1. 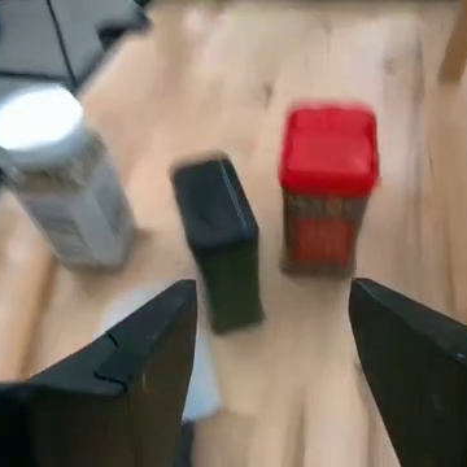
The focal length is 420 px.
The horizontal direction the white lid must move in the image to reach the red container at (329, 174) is right.
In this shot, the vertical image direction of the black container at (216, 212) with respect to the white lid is down.
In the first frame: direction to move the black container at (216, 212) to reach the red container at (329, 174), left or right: right
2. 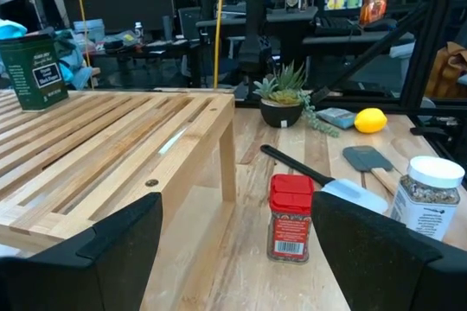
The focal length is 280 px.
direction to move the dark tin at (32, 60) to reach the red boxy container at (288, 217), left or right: right
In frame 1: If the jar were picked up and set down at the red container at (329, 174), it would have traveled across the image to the right.
